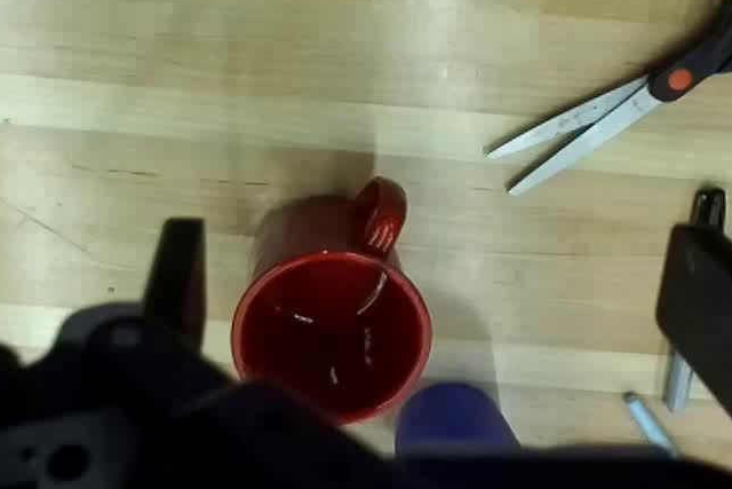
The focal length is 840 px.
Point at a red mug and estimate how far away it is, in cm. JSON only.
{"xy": [331, 332], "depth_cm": 44.7}
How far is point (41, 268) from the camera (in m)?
0.463
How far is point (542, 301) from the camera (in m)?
0.465
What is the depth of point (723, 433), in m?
0.488
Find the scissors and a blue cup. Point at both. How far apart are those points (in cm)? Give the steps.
Scissors: pixel (677, 76), depth ≈ 41.0 cm
Blue cup: pixel (455, 417), depth ≈ 44.8 cm
Offset in the image plane ≈ 20.5 cm
Depth offset = 44.8 - 41.0 = 3.8 cm
Distance = √(offset in the image plane² + depth offset²) = √(20.5² + 3.8²) = 20.8 cm
